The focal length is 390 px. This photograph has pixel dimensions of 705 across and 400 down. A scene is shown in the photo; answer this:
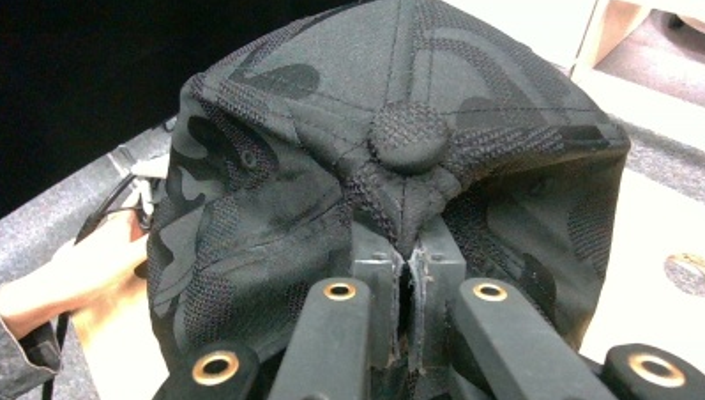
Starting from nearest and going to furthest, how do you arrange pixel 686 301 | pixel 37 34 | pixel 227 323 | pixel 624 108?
1. pixel 227 323
2. pixel 686 301
3. pixel 37 34
4. pixel 624 108

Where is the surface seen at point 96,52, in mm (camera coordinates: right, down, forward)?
(-824, -475, 1246)

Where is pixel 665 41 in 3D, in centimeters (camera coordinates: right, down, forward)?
(129.6, -65.5, 156.9)

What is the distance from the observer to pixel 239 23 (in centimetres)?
150.0

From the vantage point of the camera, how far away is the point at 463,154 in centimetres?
9.2

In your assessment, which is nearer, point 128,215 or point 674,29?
point 128,215

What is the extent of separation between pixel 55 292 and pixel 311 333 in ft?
1.365

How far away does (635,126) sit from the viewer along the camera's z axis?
4.332 ft

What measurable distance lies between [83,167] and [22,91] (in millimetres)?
338

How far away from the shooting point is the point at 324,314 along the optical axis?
66 mm

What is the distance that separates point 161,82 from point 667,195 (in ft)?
5.058

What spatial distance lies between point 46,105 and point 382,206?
1.554 m

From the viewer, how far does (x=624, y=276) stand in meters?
0.390

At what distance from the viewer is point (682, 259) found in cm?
39.2

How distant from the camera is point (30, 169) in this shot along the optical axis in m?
1.336

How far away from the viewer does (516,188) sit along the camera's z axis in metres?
0.112

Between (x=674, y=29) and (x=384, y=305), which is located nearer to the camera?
(x=384, y=305)

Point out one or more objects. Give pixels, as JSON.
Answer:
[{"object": "round top button", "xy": [409, 133]}]
